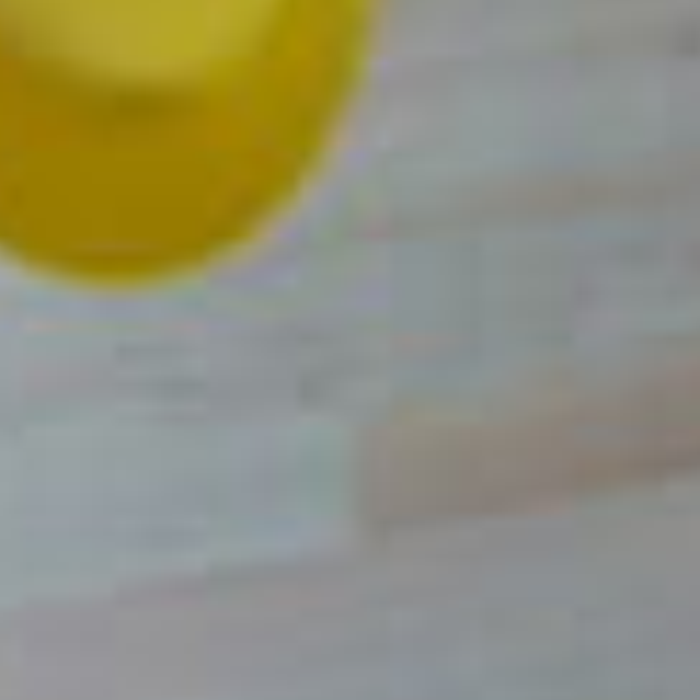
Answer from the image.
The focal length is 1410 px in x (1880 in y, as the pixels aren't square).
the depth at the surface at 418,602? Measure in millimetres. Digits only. 443
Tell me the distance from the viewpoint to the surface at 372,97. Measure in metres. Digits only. 0.384
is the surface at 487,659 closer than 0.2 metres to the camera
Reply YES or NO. NO
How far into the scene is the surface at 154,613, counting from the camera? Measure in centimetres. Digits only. 42.7
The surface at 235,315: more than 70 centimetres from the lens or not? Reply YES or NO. NO
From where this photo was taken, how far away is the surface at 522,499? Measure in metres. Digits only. 0.436
